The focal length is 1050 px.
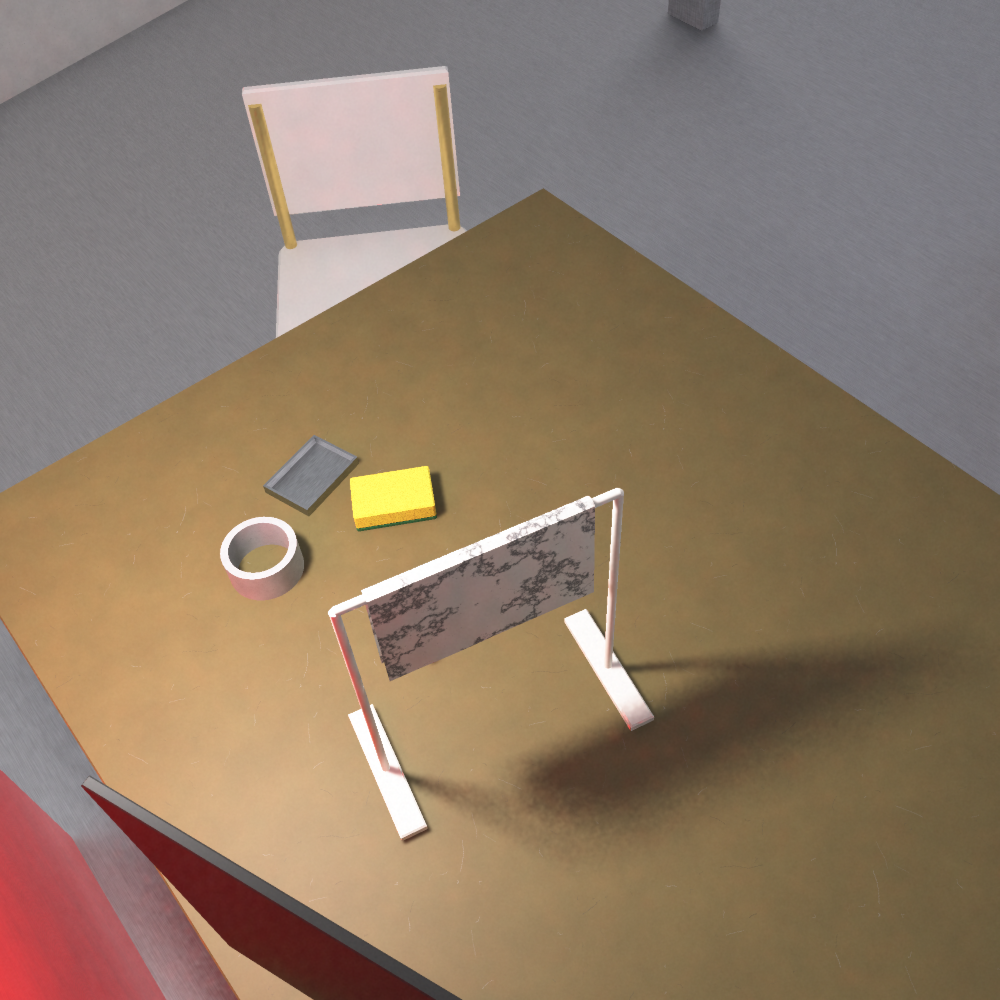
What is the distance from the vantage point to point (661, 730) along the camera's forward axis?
3.871 feet

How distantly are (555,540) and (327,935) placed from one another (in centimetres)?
44.7

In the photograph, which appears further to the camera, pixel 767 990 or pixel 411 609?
pixel 767 990

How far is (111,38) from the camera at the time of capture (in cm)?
393.6

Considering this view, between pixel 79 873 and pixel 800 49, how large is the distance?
11.133 ft

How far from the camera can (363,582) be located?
1322 mm

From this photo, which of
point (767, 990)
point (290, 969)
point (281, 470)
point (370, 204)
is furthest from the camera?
point (370, 204)

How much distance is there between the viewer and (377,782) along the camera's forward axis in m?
1.148

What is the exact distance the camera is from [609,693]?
1202 mm

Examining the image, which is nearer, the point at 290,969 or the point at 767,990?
the point at 290,969

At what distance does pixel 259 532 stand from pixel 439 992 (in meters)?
0.850

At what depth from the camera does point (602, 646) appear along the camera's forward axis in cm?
123.5

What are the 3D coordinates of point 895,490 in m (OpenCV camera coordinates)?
(0.515, -0.012, 1.368)

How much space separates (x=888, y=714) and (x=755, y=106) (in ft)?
9.183

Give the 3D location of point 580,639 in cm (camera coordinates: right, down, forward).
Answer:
(9.5, 16.5, 124.3)

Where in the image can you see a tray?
[311,475]

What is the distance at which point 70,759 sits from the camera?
7.118 feet

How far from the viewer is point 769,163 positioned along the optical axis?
10.774ft
